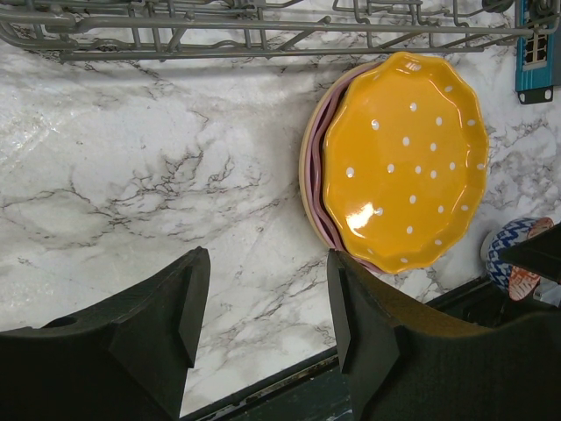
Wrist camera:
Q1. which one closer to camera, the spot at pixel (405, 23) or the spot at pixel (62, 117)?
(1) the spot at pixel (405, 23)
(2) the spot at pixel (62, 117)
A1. (2) the spot at pixel (62, 117)

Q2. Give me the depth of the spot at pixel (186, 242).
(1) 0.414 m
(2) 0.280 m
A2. (2) 0.280 m

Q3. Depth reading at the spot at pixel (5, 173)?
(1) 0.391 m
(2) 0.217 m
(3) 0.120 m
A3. (2) 0.217 m

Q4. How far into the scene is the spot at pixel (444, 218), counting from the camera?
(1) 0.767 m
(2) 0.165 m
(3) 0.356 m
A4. (3) 0.356 m

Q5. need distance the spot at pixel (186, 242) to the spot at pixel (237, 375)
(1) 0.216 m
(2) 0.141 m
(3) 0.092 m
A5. (2) 0.141 m

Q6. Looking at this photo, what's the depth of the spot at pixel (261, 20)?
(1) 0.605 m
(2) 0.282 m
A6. (2) 0.282 m

